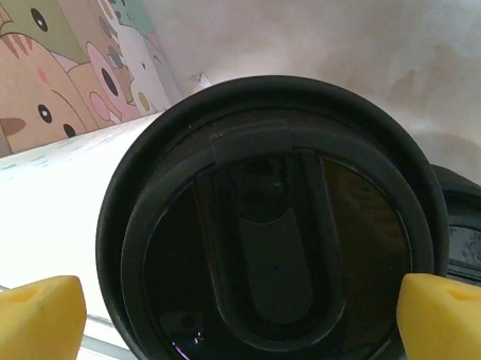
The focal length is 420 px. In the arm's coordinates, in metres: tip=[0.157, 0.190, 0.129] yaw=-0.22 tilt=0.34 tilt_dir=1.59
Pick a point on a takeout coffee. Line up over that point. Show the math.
Takeout coffee: pixel (271, 240)
Spot straight below the gripper: (244, 283)
Error right in the picture ~ 0.007 m
Error up in the picture ~ 0.011 m
Picture right, in the arm's axes = (cos(yaw), sin(yaw)) = (cos(-0.22), sin(-0.22)) = (0.976, -0.218)
Picture up, in the arm's axes = (-sin(yaw), cos(yaw)) = (0.218, 0.976)
Move = error right * picture right + error up * picture up = 0.007 * (0.976, -0.218) + 0.011 * (0.218, 0.976) = (0.009, 0.009) m
Target = tip + move = (0.157, 0.190) + (0.009, 0.009) = (0.166, 0.199) m
Length of the move = sqrt(0.009**2 + 0.009**2) = 0.013 m
Lined up to begin with (within 0.02 m)? 0.013 < 0.02, so yes
